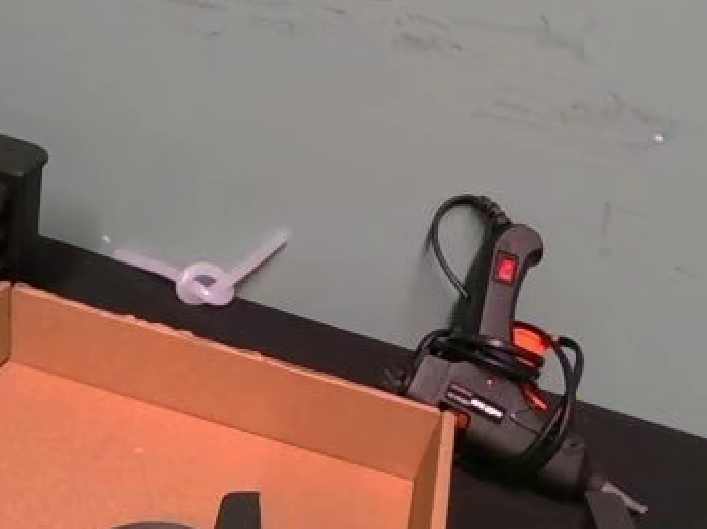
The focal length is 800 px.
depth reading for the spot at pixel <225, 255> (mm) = 435
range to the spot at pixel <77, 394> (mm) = 348
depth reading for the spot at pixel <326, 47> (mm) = 373
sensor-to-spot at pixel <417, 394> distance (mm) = 344
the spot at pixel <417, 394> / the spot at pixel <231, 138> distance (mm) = 161
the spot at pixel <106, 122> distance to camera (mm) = 420
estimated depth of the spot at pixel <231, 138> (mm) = 405
